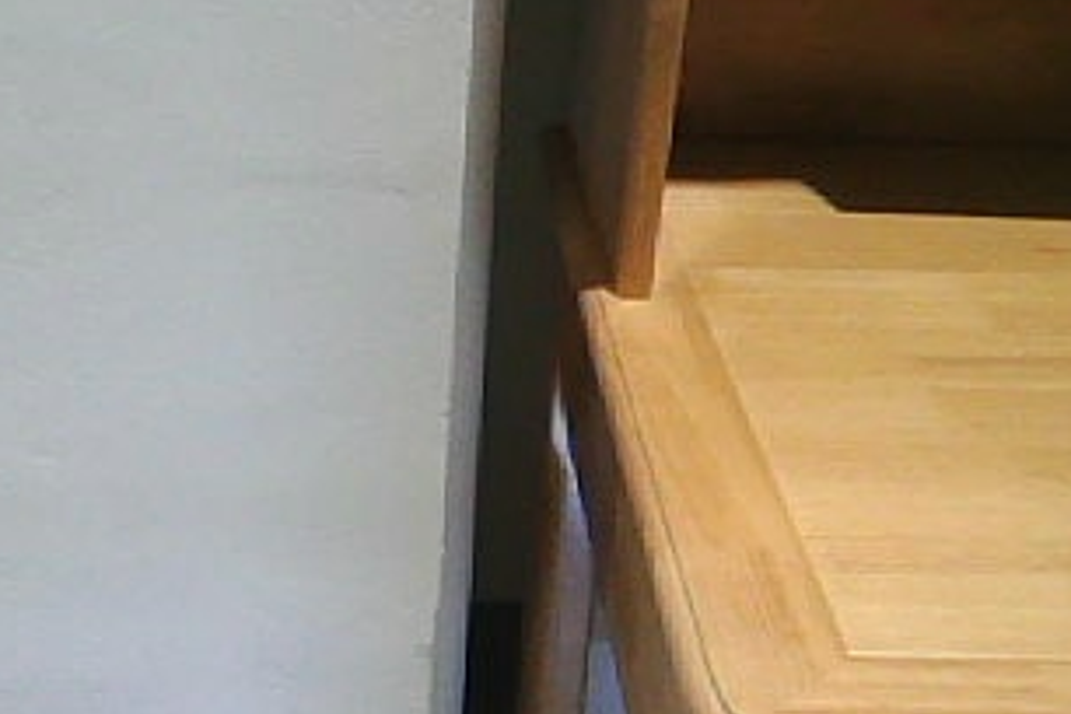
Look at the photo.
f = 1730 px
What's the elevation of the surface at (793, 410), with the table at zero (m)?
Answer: 0.000
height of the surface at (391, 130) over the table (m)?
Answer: 0.076
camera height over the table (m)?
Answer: 0.280
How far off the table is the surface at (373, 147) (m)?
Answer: 0.069
